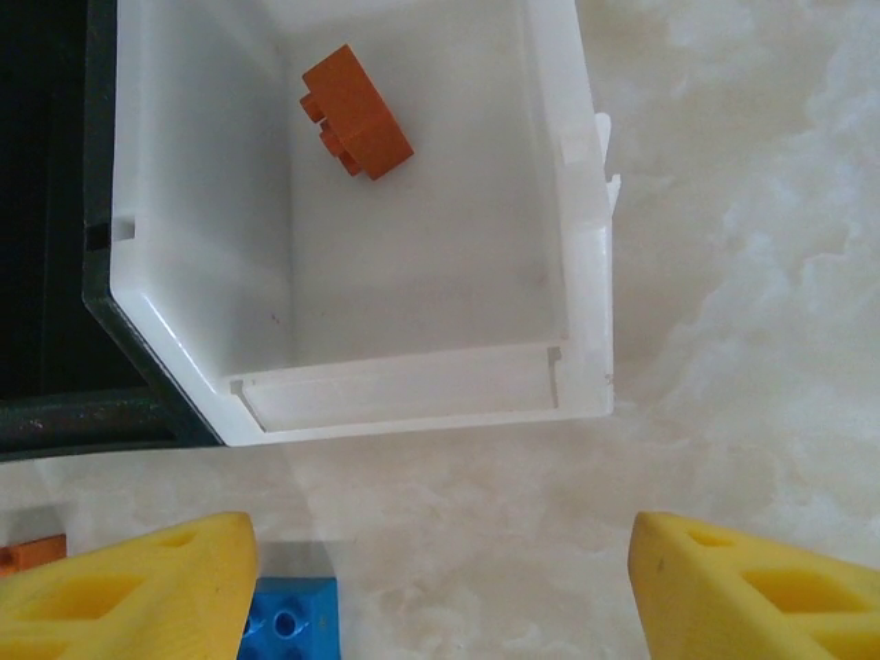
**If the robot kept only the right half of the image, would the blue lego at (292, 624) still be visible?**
No.

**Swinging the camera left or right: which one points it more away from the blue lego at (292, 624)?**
Right.

